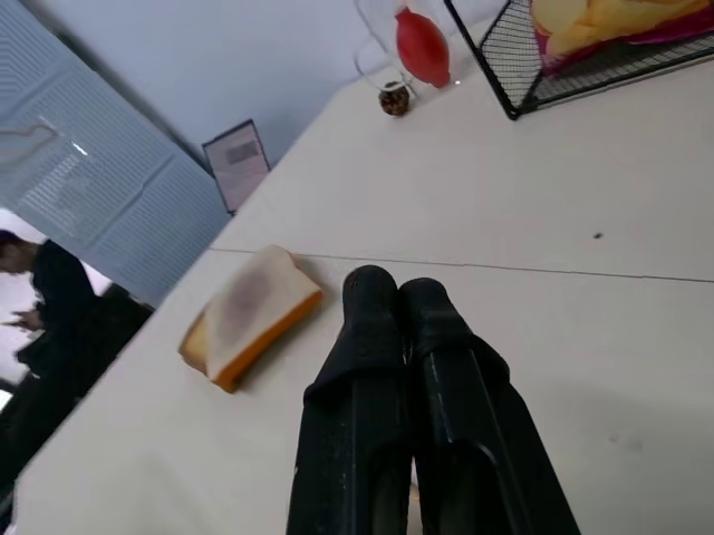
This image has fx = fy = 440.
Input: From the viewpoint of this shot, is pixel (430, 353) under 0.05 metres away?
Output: Nope
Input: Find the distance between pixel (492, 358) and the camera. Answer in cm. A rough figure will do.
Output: It's 7 centimetres away.
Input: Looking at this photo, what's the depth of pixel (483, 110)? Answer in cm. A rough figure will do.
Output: About 38 centimetres from the camera.
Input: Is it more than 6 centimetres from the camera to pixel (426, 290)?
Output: Yep
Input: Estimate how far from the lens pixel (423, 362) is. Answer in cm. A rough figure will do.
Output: That's 7 centimetres.
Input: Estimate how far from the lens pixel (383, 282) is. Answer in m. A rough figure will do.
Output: Roughly 0.09 metres from the viewpoint.
